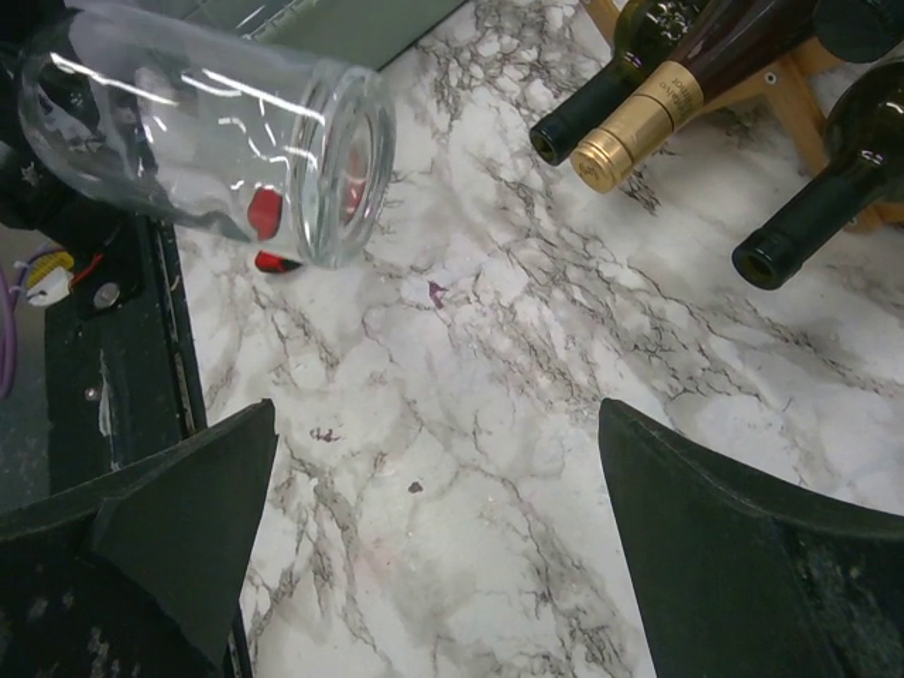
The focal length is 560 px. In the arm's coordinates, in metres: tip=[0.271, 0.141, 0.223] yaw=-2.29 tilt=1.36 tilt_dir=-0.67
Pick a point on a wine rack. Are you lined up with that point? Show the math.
Wine rack: at (780, 84)
Going straight down, the gripper lands at: (541, 535)
Offset right in the image: about 0.172 m
Offset up in the image: about 0.229 m
Image right, in the arm's axes = (cos(yaw), sin(yaw)) = (cos(-2.29), sin(-2.29)) = (-0.659, -0.752)
Image up, in the arm's axes = (-sin(yaw), cos(yaw)) = (0.752, -0.659)
Move = offset right * image right + offset up * image up = 0.172 * (-0.659, -0.752) + 0.229 * (0.752, -0.659) = (0.059, -0.280) m
New position = tip + move = (0.271, 0.141) + (0.059, -0.280) = (0.330, -0.139) m
Distance to move = sqrt(0.059^2 + (-0.280)^2) = 0.286 m
Lined up (within 0.02 m)? 0.286 >= 0.02, so no
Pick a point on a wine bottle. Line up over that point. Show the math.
Wine bottle: at (865, 127)
Going straight down, the gripper lands at: (541, 535)
Offset right in the image: about 0.193 m
Offset up in the image: about 0.171 m
Image right, in the arm's axes = (cos(yaw), sin(yaw)) = (cos(-2.29), sin(-2.29)) = (-0.659, -0.752)
Image up, in the arm's axes = (-sin(yaw), cos(yaw)) = (0.752, -0.659)
Move = offset right * image right + offset up * image up = 0.193 * (-0.659, -0.752) + 0.171 * (0.752, -0.659) = (0.001, -0.258) m
New position = tip + move = (0.271, 0.141) + (0.001, -0.258) = (0.272, -0.117) m
Distance to move = sqrt(0.001^2 + (-0.258)^2) = 0.258 m
Lined up already (within 0.02 m)? 0.258 >= 0.02, so no
